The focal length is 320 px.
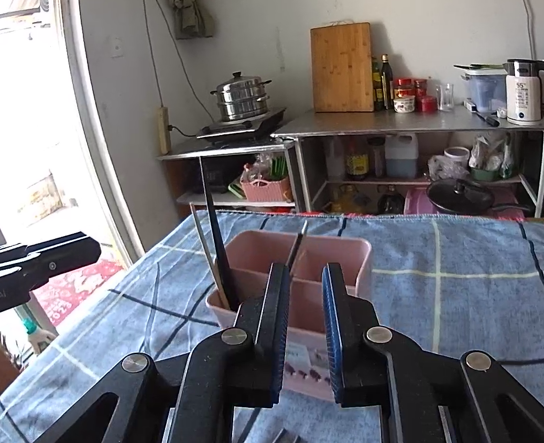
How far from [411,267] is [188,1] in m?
1.759

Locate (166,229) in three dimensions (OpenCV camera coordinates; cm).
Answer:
(-55.9, 4.9, 164.7)

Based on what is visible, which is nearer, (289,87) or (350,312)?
(350,312)

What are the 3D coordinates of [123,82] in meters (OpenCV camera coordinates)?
(-0.706, -0.625, 1.291)

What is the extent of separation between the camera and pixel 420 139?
1402 mm

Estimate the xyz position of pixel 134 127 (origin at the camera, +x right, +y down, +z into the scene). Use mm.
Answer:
(-662, -427, 1391)

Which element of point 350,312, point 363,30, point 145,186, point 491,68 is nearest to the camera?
point 350,312

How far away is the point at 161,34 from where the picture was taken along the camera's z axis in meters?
1.410

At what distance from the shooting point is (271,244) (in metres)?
0.345

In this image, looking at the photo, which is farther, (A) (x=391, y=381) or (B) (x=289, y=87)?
(B) (x=289, y=87)

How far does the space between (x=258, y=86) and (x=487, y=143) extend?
105.5 cm

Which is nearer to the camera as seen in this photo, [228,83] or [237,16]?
[228,83]

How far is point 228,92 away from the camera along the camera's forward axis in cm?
139.3

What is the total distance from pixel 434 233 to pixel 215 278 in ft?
1.203

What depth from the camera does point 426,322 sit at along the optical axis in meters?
0.341

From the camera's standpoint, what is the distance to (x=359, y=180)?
152.5cm

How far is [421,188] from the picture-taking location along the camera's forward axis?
1407mm

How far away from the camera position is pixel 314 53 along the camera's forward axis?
1.428m

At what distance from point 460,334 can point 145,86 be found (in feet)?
5.190

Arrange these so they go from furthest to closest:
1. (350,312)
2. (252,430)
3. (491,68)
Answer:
(491,68) > (252,430) > (350,312)

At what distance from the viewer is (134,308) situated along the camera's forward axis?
1.581 feet

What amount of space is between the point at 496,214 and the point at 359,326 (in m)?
1.303

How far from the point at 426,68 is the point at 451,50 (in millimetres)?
157
